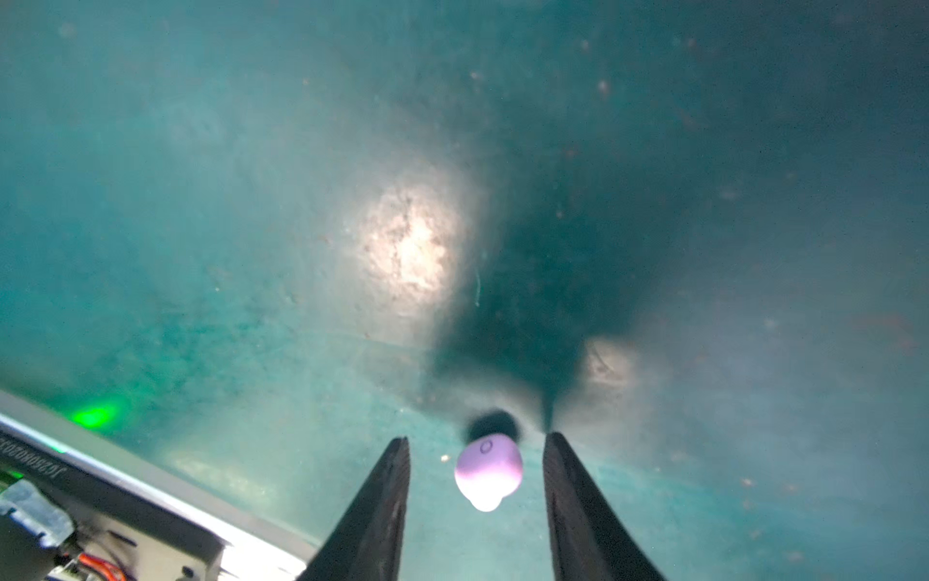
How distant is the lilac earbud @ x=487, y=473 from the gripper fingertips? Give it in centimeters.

Approx. 1.0cm.

